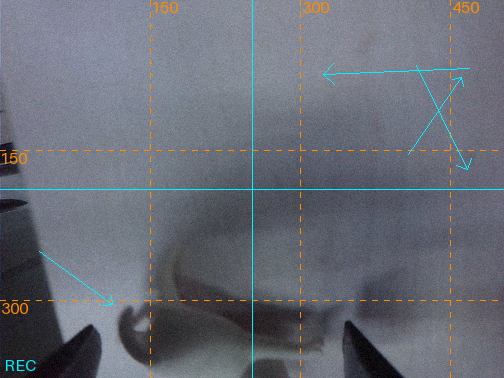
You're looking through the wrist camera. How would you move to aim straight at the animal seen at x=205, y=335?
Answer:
0.6 cm to the left, 0.9 cm down
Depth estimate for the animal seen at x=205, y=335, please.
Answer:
10.5 cm
